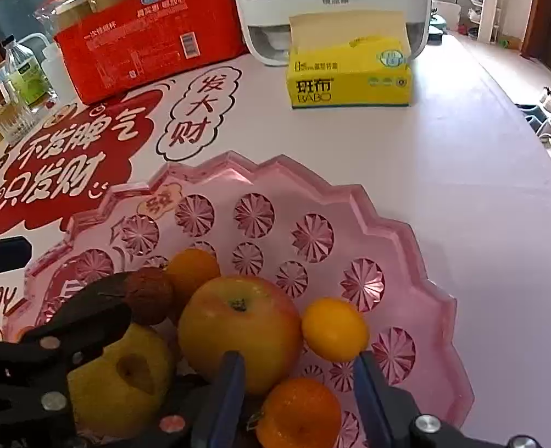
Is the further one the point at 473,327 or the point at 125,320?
the point at 473,327

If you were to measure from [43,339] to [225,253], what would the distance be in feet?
0.479

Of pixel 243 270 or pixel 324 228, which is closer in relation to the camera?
pixel 324 228

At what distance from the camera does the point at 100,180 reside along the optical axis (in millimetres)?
352

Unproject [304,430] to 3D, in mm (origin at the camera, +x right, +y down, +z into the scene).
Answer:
(12, 90, 127)

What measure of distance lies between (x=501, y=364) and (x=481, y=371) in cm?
1.7

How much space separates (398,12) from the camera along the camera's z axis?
0.320 metres

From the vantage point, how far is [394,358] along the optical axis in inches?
5.80

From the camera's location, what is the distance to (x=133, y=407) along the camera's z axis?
14.1cm

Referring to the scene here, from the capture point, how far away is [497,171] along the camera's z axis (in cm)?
27.2

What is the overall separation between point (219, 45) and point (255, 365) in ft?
1.564

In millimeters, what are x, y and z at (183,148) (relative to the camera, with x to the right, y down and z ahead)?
(-102, -85, 355)

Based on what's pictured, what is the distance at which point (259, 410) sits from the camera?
14.3 cm

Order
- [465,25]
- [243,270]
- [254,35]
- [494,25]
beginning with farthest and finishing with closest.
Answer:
[465,25] > [494,25] > [254,35] > [243,270]

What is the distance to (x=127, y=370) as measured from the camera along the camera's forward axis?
0.151m

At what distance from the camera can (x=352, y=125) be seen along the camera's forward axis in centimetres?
33.6

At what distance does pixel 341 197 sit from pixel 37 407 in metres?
0.173

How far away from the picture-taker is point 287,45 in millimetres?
414

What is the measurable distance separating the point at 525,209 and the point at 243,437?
288 millimetres

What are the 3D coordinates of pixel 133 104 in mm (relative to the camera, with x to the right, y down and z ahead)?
(-214, -186, 457)

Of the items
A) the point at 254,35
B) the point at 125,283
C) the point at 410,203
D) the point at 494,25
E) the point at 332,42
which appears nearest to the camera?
the point at 125,283

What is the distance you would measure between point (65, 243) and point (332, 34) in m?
0.332

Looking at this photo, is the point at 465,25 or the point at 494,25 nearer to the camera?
the point at 494,25
